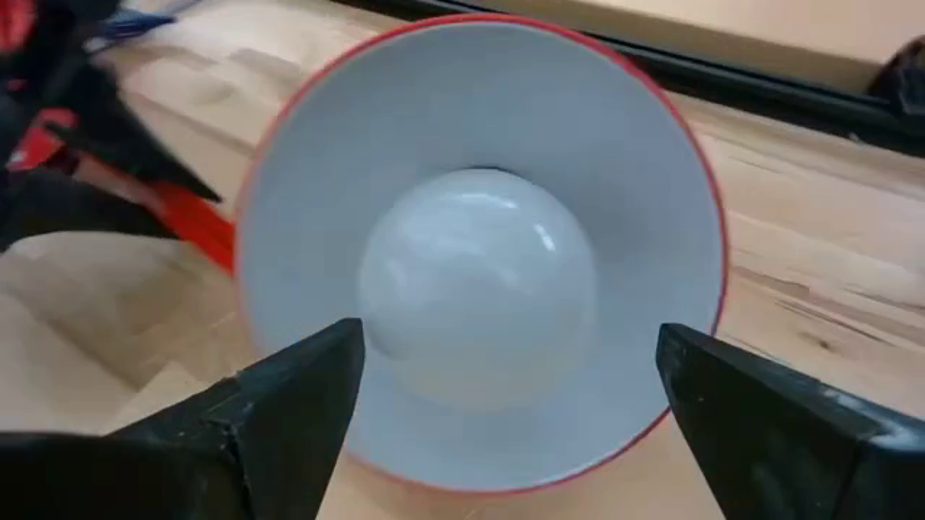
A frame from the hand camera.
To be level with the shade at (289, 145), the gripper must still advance 33 millimetres.
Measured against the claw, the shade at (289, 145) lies left.
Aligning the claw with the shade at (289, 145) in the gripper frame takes 60 millimetres left and 42 millimetres up.
